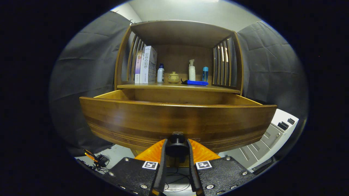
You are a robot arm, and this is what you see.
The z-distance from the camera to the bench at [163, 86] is 31.6 cm.
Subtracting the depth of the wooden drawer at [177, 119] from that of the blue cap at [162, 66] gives 34.7 cm.
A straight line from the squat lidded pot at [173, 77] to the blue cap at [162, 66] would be 10.7 cm long.
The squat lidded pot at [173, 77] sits 51.7 cm from the camera.
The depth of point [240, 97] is 27.8 cm.
